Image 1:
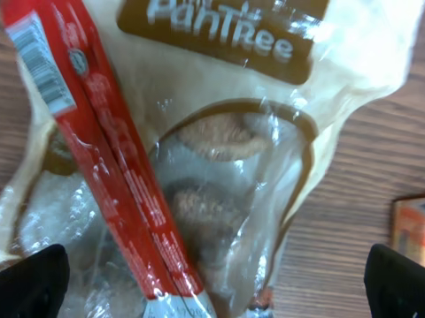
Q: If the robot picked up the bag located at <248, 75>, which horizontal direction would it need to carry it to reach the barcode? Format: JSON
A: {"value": "left"}
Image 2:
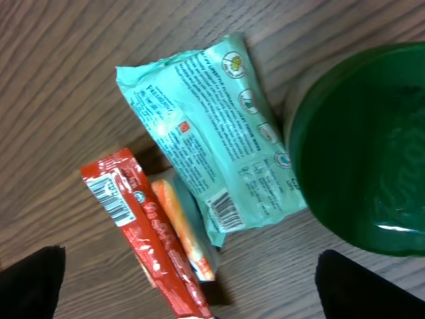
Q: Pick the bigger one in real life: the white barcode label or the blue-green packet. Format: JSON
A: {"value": "blue-green packet"}
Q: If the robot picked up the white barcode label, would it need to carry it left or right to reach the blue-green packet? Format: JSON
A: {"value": "right"}
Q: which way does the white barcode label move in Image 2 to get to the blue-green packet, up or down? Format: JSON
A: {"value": "up"}
